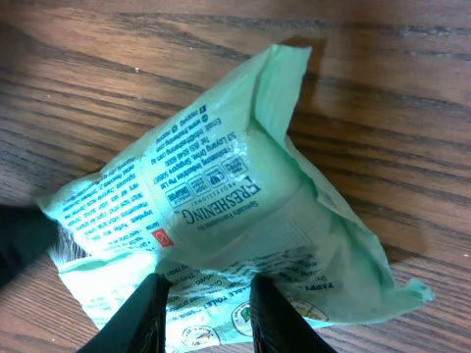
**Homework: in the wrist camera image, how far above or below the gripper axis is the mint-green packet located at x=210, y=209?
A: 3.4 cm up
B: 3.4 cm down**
A

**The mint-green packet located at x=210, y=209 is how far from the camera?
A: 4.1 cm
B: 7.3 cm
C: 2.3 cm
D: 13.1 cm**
B

